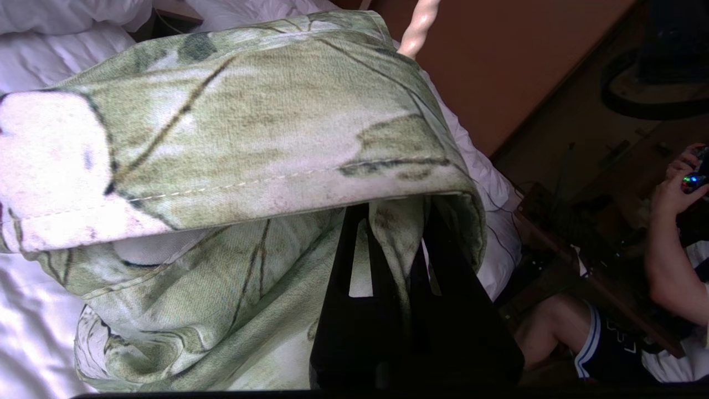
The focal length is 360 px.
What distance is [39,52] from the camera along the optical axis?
0.678 meters

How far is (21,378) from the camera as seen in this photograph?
33.3 cm

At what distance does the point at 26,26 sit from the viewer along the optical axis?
687mm

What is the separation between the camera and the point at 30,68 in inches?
25.02

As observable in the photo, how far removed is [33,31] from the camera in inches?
27.95

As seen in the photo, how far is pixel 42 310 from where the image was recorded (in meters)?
0.382

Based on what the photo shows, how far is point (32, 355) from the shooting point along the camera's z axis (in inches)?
13.80

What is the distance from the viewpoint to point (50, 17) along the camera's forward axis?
0.715 metres

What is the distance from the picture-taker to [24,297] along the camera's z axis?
382 mm

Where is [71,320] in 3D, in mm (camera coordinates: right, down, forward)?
(-309, 127, 389)
